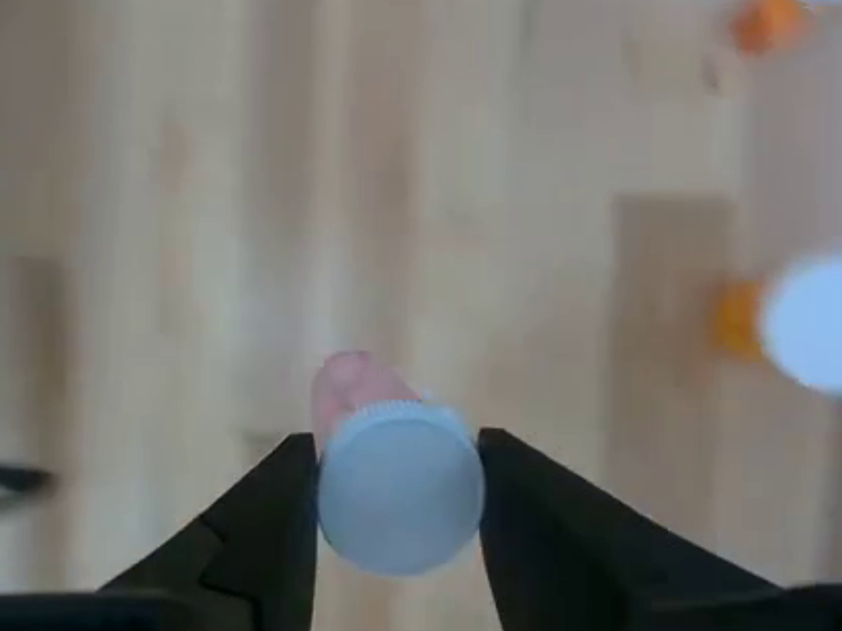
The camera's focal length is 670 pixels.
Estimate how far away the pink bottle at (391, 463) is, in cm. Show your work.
Physical size ≈ 2.4 cm
Edges: (320, 468), (477, 459)
Apparent size = sqrt((477 - 320)^2 + (468 - 459)^2) = 157 px
Distance from the camera = focal length * physical size / apparent size = 670 * 2.4 / 157 = 10.2 cm
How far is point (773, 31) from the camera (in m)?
0.265
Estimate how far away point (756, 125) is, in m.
0.274
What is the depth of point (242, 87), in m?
0.320
